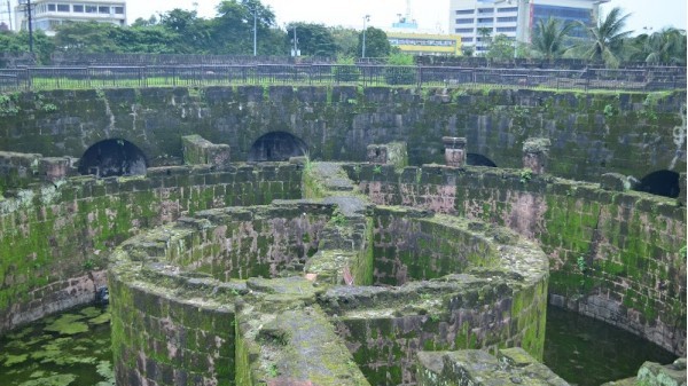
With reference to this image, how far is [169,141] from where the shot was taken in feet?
80.9

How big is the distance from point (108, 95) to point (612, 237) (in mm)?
15020

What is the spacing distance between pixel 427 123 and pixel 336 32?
5395 cm

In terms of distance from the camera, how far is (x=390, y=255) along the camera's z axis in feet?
54.7

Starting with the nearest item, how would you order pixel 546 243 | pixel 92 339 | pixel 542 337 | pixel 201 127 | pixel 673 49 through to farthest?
pixel 542 337
pixel 92 339
pixel 546 243
pixel 201 127
pixel 673 49

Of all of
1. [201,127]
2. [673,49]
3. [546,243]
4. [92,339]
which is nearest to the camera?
[92,339]

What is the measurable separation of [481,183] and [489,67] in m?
13.9

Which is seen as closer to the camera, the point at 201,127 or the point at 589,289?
the point at 589,289

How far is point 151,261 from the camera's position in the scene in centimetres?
1295

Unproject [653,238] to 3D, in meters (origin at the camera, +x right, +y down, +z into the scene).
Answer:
(6.82, 1.01, 17.12)

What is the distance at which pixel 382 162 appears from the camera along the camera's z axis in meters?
21.6

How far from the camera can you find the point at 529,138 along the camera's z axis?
78.4ft

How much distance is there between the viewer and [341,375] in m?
8.42

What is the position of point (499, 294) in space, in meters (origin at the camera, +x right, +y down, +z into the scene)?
(2.32, 1.53, 11.60)

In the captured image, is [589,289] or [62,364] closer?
[62,364]

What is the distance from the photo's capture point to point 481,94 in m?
24.9

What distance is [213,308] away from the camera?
10875 millimetres

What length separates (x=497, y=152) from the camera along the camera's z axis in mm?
24812

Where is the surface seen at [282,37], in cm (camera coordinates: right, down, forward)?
(-412, -1047, 5212)

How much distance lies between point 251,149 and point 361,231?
12.3m

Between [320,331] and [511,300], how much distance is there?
11.6 feet

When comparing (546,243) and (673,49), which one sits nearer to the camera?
(546,243)

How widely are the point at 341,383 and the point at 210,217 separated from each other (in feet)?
26.2
